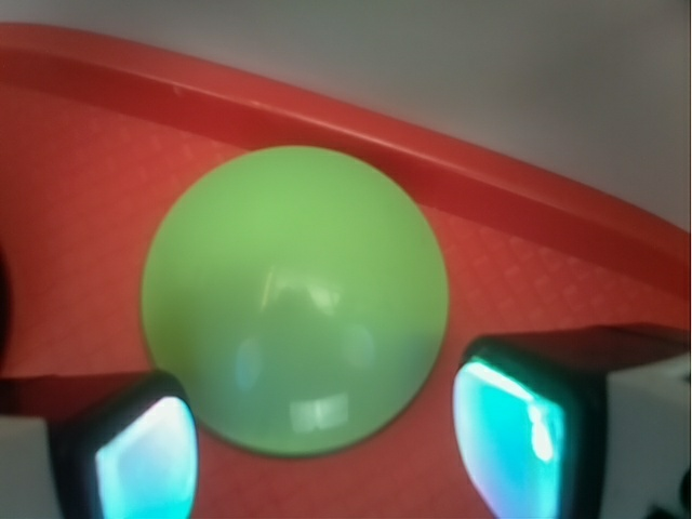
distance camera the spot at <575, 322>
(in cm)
roughly 12.8 cm

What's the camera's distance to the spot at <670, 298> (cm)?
roughly 13.4 cm

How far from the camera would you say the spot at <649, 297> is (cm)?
roughly 13.3 cm

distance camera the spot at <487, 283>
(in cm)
roughly 12.6 cm

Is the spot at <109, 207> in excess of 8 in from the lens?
no

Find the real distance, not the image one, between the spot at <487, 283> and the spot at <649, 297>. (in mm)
roughly 73 mm

